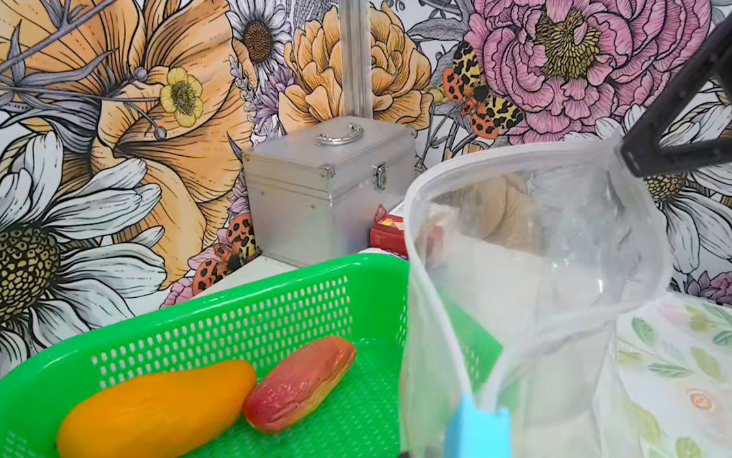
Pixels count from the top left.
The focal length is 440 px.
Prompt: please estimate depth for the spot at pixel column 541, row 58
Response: ~64.9 cm

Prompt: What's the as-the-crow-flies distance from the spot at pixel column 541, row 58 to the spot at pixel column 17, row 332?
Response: ~72.2 cm

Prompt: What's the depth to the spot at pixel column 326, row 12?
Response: ~75.7 cm

